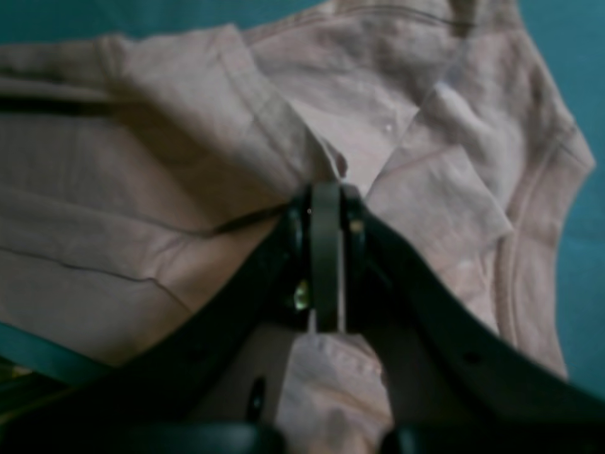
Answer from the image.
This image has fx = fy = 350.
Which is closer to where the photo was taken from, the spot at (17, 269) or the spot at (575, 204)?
the spot at (575, 204)
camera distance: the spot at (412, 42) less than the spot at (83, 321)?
yep
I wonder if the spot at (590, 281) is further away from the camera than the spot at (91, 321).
nope
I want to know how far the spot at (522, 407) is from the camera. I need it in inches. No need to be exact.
about 2 inches
